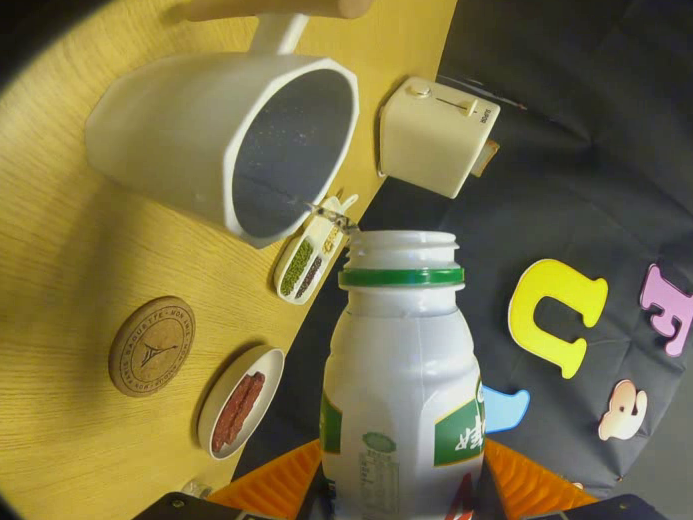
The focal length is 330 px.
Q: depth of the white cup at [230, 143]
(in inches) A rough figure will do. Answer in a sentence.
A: It's roughly 3 in from the lens.
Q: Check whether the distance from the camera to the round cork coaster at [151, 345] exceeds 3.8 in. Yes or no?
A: Yes.
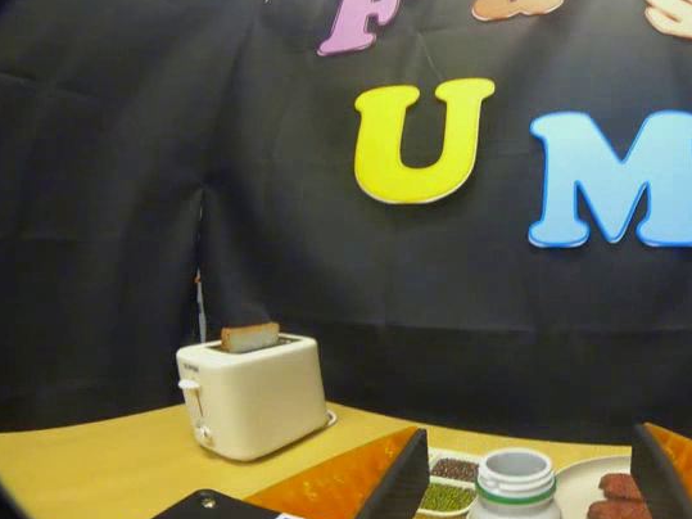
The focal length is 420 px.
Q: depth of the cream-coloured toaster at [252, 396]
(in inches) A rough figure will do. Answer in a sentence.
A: It's roughly 23 in from the lens.
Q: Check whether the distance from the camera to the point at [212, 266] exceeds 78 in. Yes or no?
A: No.
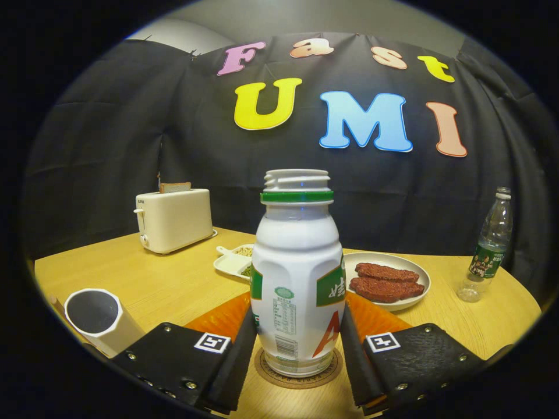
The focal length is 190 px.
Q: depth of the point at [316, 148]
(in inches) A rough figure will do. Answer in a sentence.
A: It's roughly 27 in from the lens.
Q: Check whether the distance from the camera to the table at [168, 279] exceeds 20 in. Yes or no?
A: No.
